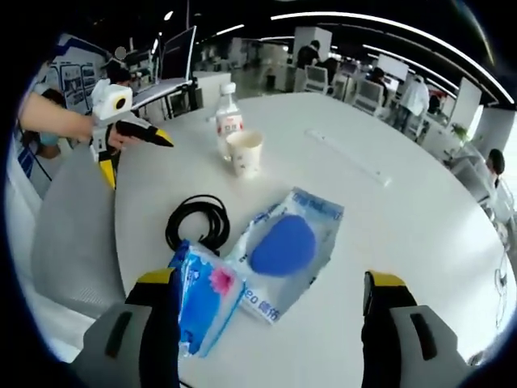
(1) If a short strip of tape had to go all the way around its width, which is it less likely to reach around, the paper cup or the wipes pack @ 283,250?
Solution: the wipes pack
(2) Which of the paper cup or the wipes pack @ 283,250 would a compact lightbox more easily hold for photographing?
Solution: the paper cup
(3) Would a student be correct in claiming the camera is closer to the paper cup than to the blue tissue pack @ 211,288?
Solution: no
